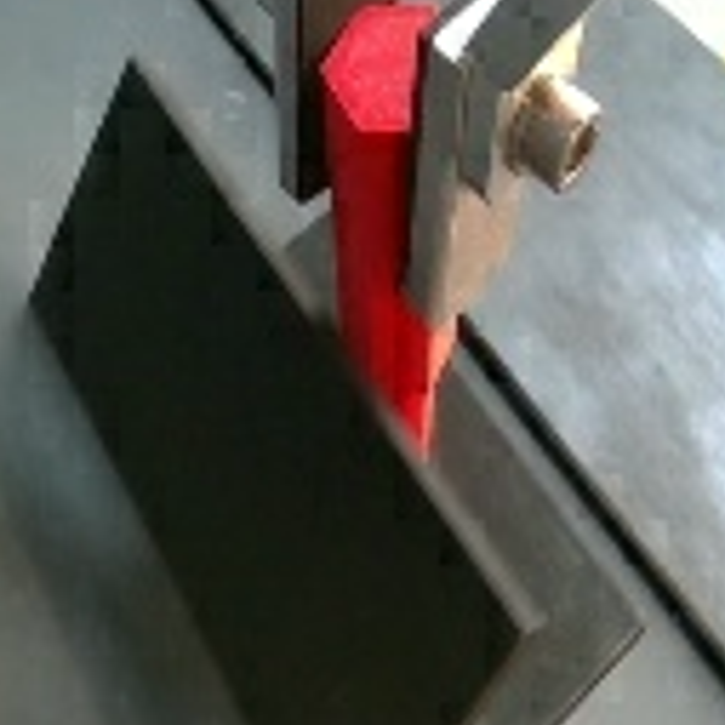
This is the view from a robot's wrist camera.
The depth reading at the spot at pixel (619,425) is 377 mm.
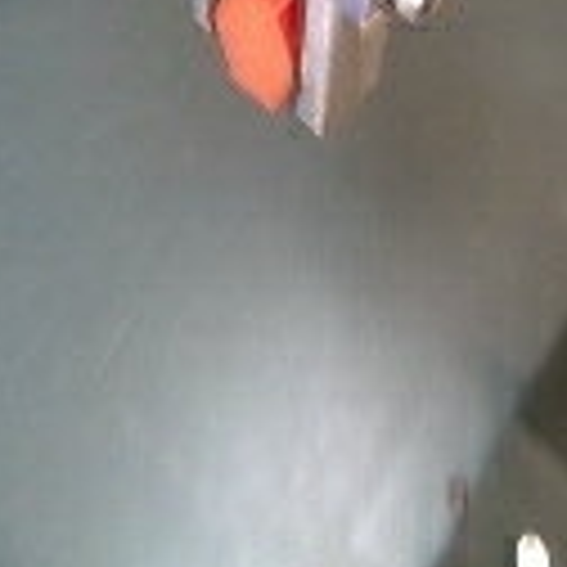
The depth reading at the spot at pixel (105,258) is 288 mm.
